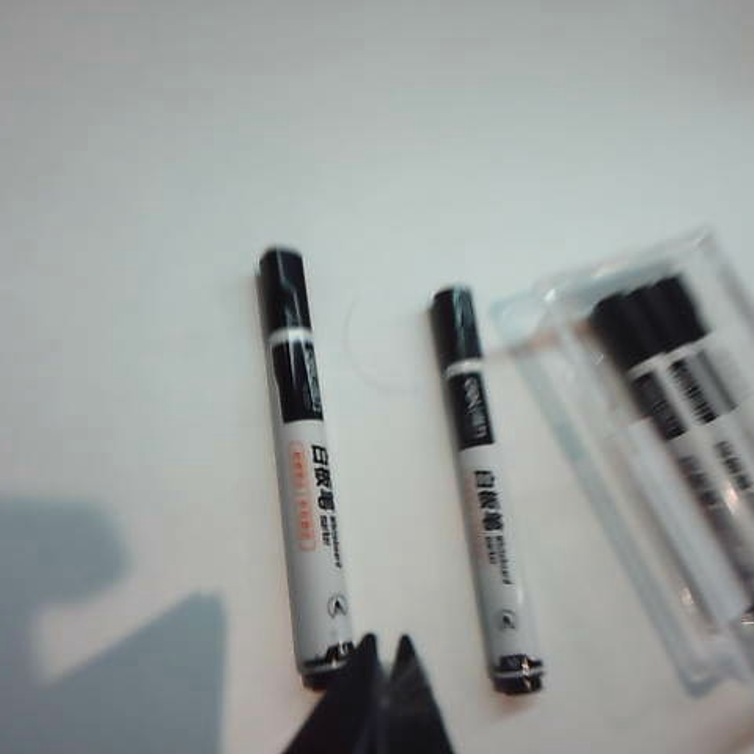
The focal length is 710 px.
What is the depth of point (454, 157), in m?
0.316
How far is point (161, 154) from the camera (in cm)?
26.3
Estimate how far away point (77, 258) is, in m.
0.237
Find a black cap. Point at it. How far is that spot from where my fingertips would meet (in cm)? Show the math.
Where the fingertips would meet: pixel (383, 664), depth ≈ 9.5 cm
Black cap: pixel (456, 330), depth ≈ 26.5 cm
Ahead = object depth − fingertip depth = 26.5 − 9.5 = 17.0 cm
Right of the fingertips ≈ 1.0 cm
Down from the fingertips ≈ -5.6 cm
Distance = √(ahead² + right² + down²) = √(17.0² + 1.0² + (-5.6)²) = 17.9 cm
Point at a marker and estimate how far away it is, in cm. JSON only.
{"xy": [514, 666], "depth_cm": 22.4}
